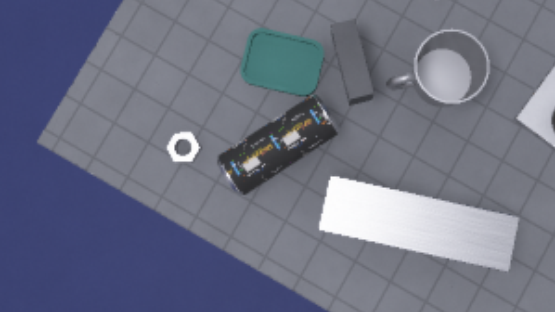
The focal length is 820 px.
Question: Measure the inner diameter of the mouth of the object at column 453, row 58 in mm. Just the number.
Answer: 75

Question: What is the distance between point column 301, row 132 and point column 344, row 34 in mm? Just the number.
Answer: 117

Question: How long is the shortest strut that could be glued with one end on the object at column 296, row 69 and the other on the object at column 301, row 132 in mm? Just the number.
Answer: 7

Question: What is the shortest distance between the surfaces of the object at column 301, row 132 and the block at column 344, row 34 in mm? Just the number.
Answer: 25

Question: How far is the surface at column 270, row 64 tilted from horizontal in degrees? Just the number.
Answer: 0

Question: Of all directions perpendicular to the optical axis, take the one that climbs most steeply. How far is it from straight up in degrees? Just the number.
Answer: 85

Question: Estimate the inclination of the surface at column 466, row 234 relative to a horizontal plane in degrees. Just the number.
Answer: 0

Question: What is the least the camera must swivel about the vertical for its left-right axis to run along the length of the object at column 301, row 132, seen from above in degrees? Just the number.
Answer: 33

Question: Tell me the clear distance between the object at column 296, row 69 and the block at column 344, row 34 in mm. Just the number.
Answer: 13

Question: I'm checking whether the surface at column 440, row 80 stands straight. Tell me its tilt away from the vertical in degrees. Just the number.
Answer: 90

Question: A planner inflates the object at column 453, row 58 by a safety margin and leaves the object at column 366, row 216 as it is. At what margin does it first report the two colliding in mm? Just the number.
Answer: 100

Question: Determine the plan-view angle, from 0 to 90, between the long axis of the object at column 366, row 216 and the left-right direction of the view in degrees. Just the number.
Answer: 13

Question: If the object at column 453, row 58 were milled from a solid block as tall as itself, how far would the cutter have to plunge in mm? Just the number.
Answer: 83

